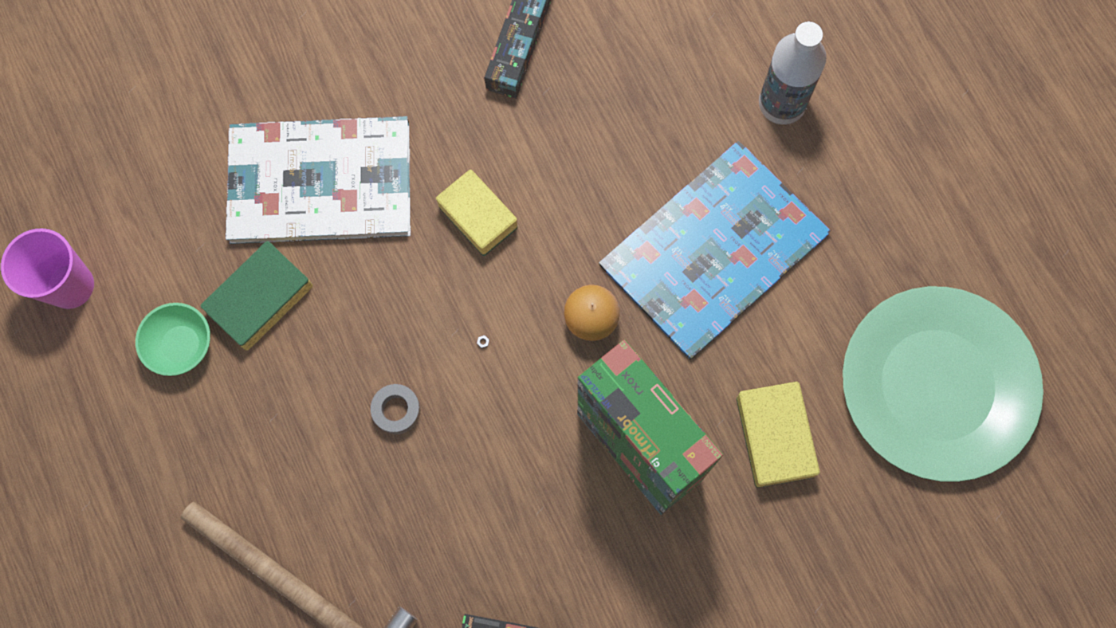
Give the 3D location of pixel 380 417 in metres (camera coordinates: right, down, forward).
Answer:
(-0.211, 0.123, 1.444)

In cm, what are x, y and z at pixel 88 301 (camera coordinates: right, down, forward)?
(-58.2, -1.5, 150.6)

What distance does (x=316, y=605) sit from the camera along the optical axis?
1383 mm

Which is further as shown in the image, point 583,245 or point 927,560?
point 583,245

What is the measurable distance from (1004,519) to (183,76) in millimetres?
1162

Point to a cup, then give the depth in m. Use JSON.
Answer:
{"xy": [46, 268], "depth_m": 1.496}

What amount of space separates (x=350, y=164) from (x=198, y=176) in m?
0.20

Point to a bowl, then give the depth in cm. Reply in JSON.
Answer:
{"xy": [172, 339], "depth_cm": 148.8}

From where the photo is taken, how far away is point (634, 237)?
1.51m

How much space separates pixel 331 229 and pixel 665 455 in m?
0.54

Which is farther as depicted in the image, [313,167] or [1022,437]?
[313,167]

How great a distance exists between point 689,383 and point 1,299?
0.86 metres

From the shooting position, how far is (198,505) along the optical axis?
4.669ft

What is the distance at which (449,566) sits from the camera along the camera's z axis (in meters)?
1.42

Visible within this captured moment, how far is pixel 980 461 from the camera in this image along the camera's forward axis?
4.669ft

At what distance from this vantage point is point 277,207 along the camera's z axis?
1.51m

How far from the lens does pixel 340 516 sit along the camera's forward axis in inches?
56.44

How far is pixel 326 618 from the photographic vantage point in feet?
4.53
